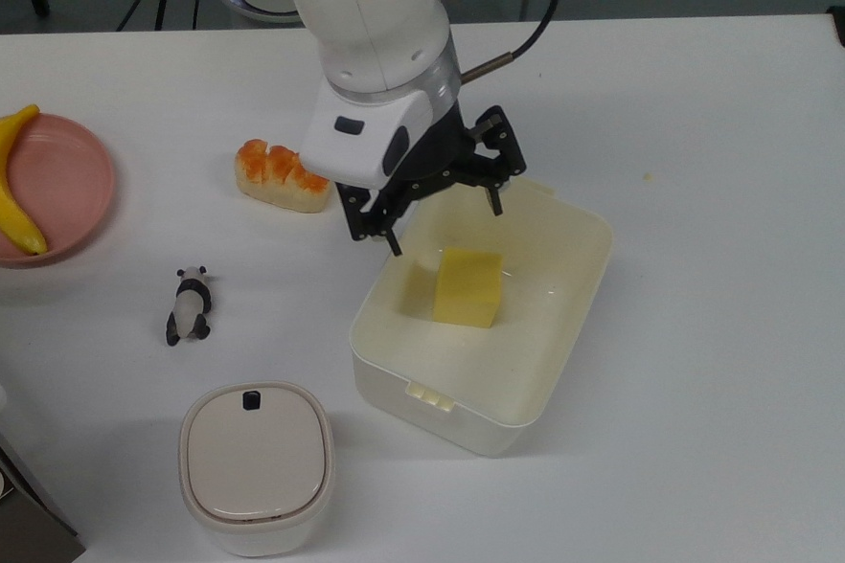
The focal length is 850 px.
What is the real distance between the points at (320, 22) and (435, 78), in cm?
8.8
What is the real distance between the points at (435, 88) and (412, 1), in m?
0.071
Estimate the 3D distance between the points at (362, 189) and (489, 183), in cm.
10.6
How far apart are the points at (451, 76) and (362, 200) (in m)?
0.137
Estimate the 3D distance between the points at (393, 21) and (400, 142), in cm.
8.3
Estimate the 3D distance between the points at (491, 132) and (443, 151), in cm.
6.4
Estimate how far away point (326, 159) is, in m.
0.562
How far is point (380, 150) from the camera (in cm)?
54.7
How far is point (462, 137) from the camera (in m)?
0.629
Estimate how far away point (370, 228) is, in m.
0.711
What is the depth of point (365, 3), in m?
0.484
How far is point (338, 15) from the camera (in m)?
0.493
